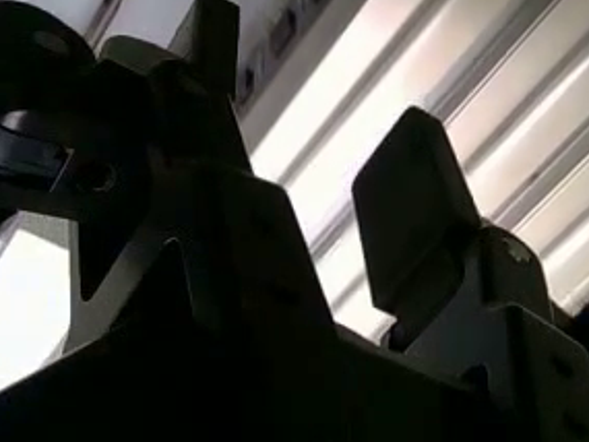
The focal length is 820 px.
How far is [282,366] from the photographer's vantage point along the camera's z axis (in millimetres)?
73

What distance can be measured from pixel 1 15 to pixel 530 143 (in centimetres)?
15.3

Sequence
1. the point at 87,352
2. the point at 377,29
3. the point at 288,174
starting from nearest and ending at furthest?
the point at 87,352 → the point at 377,29 → the point at 288,174

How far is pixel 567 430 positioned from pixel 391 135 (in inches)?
3.09

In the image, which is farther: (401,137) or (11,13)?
(401,137)

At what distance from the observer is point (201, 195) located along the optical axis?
0.09m

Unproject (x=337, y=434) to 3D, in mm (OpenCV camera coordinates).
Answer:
(4, 17, 70)

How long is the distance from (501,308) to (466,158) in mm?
124

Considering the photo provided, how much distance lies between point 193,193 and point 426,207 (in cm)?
5.2

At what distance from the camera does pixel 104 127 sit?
0.10m

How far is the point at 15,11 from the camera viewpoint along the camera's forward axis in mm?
107

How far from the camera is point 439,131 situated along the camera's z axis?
5.81 inches

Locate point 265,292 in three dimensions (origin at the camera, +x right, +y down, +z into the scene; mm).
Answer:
(-3, 7, 81)

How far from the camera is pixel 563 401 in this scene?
8.8 centimetres

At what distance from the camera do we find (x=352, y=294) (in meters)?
0.25

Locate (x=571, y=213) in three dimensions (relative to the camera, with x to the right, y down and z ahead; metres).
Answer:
(0.078, -0.002, 0.233)

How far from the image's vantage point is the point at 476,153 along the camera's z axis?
8.67 inches

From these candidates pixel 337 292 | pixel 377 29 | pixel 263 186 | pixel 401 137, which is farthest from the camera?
pixel 337 292

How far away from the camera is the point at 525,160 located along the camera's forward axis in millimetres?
222

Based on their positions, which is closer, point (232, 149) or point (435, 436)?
point (435, 436)

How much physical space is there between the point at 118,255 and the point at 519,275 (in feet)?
0.18

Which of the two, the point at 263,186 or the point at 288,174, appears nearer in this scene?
the point at 263,186

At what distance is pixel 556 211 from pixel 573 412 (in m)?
0.15
